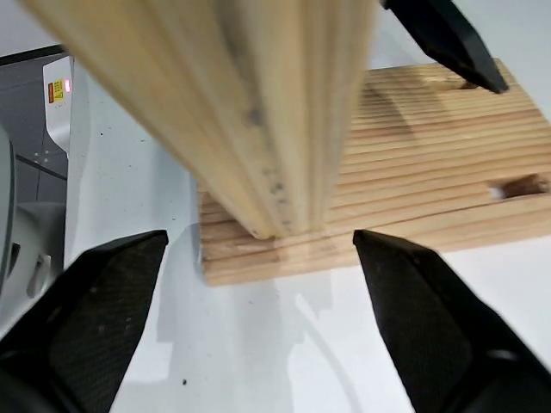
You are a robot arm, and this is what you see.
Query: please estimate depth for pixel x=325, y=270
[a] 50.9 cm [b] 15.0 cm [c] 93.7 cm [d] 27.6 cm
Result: [b]
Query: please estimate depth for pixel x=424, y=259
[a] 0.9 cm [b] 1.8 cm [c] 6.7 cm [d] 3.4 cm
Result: [c]
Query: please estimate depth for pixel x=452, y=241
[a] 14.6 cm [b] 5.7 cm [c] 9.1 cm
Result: [a]
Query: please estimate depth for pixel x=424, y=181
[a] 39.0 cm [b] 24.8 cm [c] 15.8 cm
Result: [c]
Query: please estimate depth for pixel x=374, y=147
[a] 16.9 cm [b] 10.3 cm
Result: [a]
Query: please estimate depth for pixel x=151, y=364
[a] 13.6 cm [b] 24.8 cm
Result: [a]
